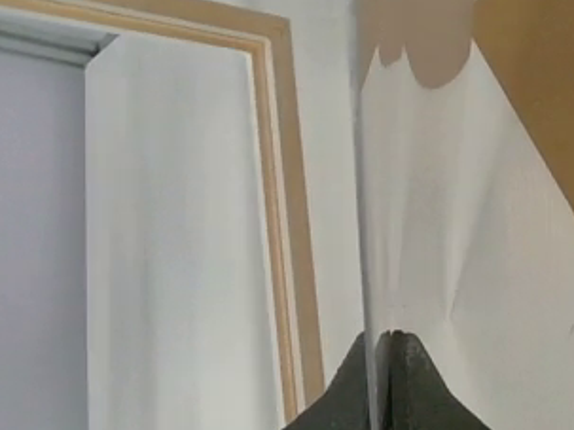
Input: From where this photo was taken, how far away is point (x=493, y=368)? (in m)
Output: It's 0.413 meters away.
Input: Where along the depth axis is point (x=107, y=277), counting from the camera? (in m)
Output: Close to 0.901 meters.
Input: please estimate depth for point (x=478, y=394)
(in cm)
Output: 42.1 centimeters, roughly.
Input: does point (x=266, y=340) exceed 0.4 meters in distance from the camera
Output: yes
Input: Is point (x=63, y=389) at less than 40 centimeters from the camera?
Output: no
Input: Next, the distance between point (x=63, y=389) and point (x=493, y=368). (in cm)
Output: Roughly 66.5 centimeters in a straight line.
